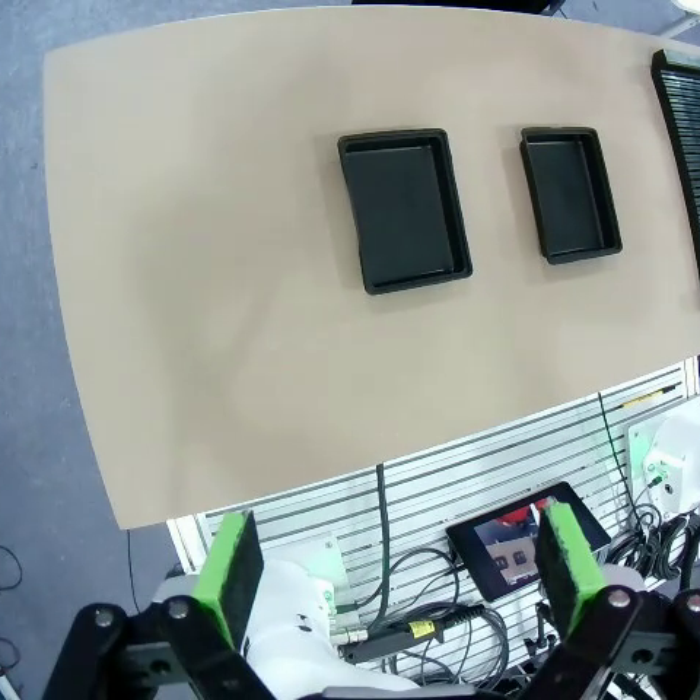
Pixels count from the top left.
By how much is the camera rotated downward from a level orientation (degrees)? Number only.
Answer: 76
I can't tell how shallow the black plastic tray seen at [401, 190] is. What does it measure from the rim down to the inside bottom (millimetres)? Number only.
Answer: 29
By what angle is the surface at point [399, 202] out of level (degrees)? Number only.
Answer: 1
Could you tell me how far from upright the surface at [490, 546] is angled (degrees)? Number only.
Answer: 33
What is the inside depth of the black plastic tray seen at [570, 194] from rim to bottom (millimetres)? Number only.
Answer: 29
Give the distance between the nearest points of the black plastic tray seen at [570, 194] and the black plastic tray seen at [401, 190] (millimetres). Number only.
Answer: 109
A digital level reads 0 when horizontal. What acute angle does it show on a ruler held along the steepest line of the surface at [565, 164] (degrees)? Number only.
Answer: 0
